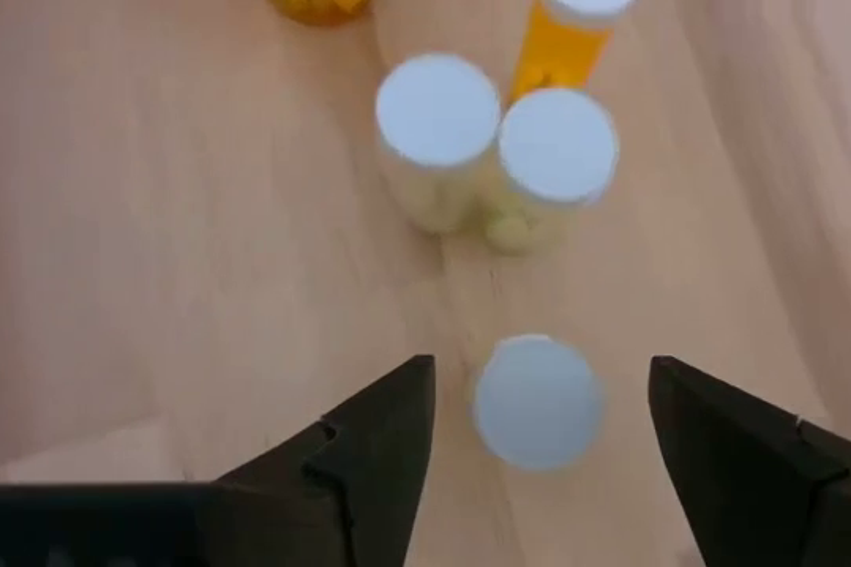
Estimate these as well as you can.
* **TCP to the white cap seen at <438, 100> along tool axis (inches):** 0.9
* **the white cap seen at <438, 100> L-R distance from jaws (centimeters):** left by 2.4
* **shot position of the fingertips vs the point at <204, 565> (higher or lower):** higher
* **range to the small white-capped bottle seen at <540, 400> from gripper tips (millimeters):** 8
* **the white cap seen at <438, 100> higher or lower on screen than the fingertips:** higher
